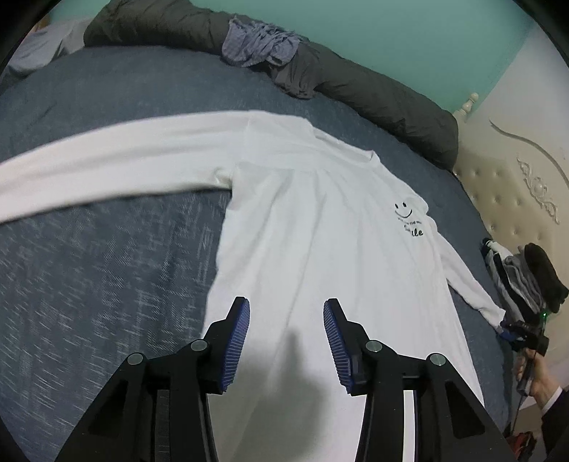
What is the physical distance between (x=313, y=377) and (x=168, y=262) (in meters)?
0.14

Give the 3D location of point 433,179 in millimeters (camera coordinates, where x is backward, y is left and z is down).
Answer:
(-740, -597, -216)

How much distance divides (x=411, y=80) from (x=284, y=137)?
0.99 m

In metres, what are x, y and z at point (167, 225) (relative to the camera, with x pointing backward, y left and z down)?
(-0.173, 0.100, -0.005)

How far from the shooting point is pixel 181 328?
5.29 inches

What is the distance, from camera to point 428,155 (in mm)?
867

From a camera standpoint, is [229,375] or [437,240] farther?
[437,240]

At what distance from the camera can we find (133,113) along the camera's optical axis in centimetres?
24.2

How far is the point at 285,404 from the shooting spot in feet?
0.41

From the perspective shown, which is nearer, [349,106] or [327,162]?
[327,162]

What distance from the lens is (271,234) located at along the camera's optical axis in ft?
0.70

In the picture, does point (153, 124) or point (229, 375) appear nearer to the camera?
point (229, 375)

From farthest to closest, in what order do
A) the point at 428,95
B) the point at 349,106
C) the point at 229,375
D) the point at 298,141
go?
1. the point at 428,95
2. the point at 349,106
3. the point at 298,141
4. the point at 229,375

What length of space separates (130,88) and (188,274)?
392 millimetres

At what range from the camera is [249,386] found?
0.13 metres

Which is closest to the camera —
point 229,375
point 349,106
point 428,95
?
point 229,375

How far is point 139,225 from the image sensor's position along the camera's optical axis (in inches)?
6.33

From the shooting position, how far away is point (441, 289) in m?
0.30

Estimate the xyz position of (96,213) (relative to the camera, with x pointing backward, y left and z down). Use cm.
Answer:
(-14.5, 16.5, -1.8)

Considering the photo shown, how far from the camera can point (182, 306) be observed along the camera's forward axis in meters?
0.14

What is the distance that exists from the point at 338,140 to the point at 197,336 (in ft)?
1.52

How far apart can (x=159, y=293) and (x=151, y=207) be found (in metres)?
0.08

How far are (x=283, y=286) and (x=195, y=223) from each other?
9.6cm
